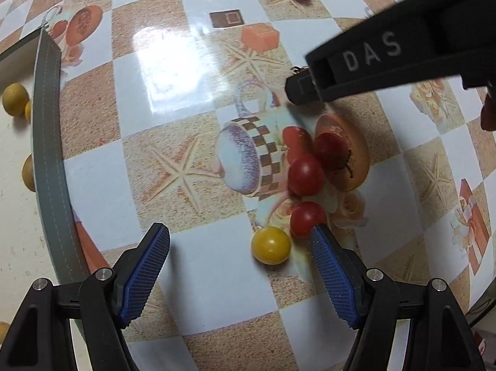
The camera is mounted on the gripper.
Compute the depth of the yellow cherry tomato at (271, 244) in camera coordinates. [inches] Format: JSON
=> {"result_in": 4.7}
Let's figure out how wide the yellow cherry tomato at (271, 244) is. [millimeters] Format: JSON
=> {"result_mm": 22}
